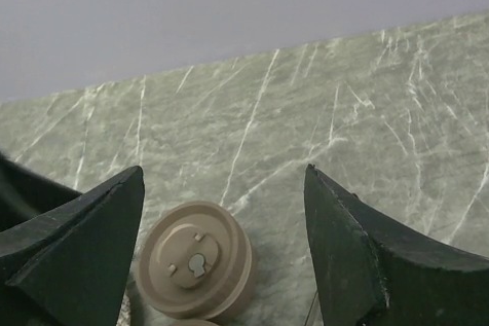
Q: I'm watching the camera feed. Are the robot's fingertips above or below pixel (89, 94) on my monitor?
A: below
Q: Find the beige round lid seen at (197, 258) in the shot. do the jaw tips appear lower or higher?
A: higher
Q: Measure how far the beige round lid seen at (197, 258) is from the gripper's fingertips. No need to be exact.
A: 264 millimeters
